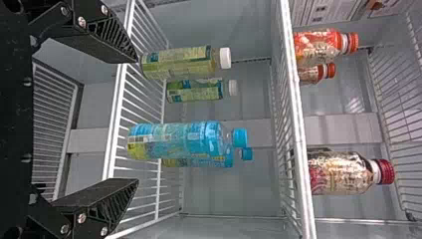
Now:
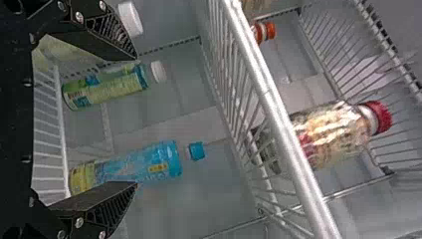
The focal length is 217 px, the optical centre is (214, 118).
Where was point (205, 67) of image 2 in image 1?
[269, 84]
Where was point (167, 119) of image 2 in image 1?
[228, 120]
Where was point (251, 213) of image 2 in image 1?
[275, 211]
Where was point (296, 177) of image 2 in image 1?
[301, 197]
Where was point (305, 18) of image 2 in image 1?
[374, 58]
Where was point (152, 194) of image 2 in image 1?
[205, 173]
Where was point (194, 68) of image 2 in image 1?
[260, 83]
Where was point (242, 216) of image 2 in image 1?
[268, 211]
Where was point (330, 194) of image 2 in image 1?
[346, 218]
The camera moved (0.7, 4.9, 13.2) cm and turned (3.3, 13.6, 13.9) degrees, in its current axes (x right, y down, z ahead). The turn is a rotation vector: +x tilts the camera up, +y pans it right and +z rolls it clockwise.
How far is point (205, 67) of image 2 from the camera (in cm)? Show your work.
Same point in image 1: (269, 84)
Lens distortion: small
With the camera's turn undone = (269, 84) rotated by (-3.3, -13.6, -13.9) degrees = (209, 92)
Parallax in y = 92 - 67 = 25 px
Pixels from centre = 92 - 118 = -26 px
Depth = (focal length × move down - pixels from centre × move ahead) / parallax = (217 × 4.9 - (-26) × 13.2) / 25 = (1063.3 - (-343.2)) / 25 = 1406.5 / 25 = 56.3 cm
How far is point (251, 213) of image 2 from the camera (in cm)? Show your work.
Same point in image 1: (275, 211)
Lens distortion: small
With the camera's turn undone = (275, 211) rotated by (-3.3, -13.6, -13.9) degrees = (244, 210)
Parallax in x = 244 - 251 = -7 px, too small to triangulate
Estimated depth ≈ 46.6 cm
